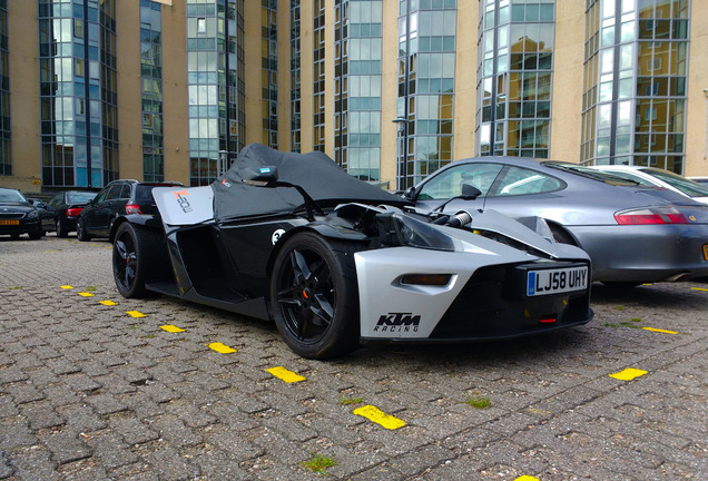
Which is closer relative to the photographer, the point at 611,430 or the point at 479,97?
the point at 611,430

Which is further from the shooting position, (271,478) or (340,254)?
(340,254)

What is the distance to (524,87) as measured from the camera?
31875 millimetres

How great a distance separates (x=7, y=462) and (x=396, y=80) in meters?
39.1

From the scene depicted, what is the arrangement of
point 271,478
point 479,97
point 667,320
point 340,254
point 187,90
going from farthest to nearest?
point 187,90 → point 479,97 → point 667,320 → point 340,254 → point 271,478

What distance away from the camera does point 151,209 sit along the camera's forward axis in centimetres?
493

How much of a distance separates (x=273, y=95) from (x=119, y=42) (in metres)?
12.7

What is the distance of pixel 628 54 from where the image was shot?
2583 cm

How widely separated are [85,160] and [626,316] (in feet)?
132

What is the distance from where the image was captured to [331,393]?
256 centimetres

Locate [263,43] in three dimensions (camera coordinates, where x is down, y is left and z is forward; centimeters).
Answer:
(-1702, 786, 4628)

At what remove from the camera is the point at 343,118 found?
4112cm

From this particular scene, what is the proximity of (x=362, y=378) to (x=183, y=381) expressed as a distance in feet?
3.02

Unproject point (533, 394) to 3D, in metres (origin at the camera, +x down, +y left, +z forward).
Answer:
(0.73, -0.86, 2.54)

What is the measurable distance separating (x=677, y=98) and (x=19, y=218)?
27.6 metres

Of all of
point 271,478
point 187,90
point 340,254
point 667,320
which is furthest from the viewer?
point 187,90

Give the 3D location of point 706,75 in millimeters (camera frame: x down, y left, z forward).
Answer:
(-7774, -16569, 25125)

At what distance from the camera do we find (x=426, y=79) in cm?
3694

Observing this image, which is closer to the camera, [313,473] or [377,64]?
[313,473]

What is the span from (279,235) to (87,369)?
1.30 m

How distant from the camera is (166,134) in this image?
43125 mm

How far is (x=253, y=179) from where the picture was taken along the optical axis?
3123mm

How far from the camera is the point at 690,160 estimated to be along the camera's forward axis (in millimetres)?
25594
